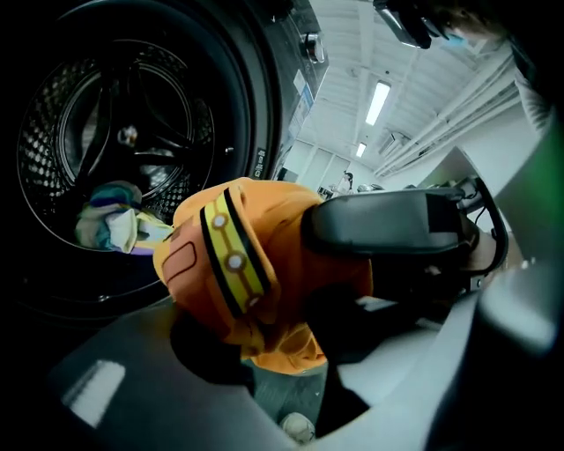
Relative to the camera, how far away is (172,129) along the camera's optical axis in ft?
1.122

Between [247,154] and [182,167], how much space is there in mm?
444

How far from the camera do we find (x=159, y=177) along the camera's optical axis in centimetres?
41.3

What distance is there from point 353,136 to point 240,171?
172.97 inches

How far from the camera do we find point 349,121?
2570 mm

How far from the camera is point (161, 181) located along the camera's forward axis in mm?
427

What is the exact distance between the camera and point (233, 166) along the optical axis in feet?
0.639

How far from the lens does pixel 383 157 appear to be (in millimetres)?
2984

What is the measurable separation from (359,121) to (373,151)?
1.502m

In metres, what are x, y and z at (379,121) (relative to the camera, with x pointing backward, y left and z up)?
(-1.945, -2.068, 2.130)

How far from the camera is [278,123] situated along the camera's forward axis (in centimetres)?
18.9

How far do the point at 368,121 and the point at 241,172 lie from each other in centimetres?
302.2

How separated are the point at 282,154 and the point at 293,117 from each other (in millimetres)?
75

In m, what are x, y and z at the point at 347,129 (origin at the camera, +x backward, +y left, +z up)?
(-2.973, -1.882, 2.622)

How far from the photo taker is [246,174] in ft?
0.733

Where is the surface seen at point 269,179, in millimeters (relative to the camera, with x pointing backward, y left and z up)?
(-263, 21, 93)

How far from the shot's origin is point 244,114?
14.9cm
